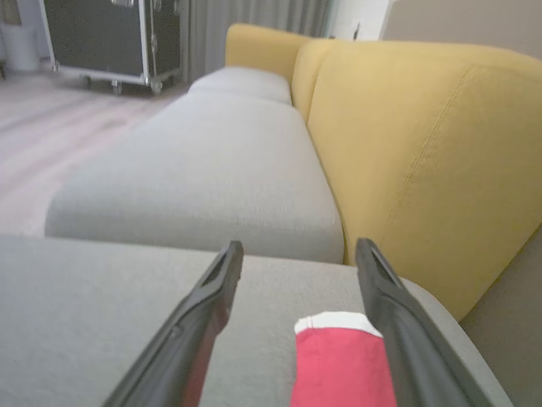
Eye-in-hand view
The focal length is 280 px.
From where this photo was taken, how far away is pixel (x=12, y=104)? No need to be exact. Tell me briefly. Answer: Approximately 186cm.
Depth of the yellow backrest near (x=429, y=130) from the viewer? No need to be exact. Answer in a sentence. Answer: Its depth is about 40cm.
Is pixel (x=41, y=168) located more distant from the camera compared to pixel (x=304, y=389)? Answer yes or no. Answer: yes
